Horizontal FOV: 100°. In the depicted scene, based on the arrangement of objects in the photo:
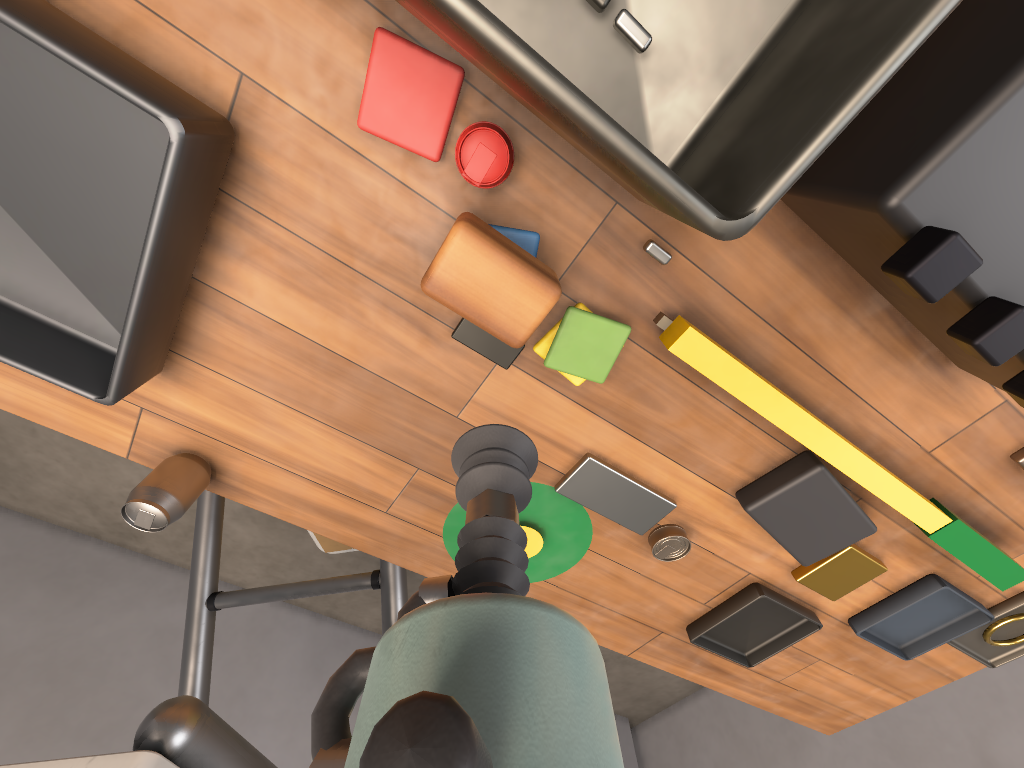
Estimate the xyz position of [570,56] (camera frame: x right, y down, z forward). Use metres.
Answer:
(0.037, -0.209, 0.273)

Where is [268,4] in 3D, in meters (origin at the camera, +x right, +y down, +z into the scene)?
(-0.152, -0.236, 0.266)

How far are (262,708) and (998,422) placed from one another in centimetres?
204.8

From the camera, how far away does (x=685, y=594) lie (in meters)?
0.575

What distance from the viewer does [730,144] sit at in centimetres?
24.7

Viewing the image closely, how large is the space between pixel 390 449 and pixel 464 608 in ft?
1.314

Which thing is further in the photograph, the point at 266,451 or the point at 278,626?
the point at 278,626

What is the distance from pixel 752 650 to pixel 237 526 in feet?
5.383

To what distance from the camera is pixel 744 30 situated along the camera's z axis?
0.267 metres

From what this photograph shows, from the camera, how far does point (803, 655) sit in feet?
2.153

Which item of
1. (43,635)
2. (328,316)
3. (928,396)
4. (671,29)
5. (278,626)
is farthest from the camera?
(278,626)

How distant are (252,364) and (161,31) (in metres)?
0.240

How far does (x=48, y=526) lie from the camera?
1522 millimetres

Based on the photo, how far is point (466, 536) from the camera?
9.5 centimetres

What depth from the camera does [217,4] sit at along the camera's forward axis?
0.266 m

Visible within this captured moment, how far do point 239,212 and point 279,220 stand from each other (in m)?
0.029

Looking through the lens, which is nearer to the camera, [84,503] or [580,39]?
[580,39]

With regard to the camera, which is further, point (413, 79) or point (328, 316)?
point (328, 316)

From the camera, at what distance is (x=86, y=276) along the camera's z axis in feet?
1.122

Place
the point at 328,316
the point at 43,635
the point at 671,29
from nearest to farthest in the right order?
1. the point at 671,29
2. the point at 328,316
3. the point at 43,635

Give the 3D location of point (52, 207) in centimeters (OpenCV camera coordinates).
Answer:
(-34.0, -13.1, 31.6)

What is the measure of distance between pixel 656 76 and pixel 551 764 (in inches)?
13.66

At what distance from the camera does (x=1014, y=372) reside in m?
0.298
